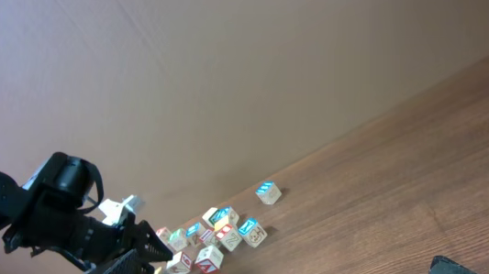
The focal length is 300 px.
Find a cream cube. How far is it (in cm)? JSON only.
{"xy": [210, 257], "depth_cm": 46.7}
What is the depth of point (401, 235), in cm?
32.4
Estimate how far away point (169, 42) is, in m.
0.547
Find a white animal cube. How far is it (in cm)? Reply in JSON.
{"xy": [251, 230], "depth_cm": 45.9}
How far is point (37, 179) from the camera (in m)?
0.382
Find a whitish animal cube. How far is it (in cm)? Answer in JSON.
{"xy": [180, 265], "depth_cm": 51.3}
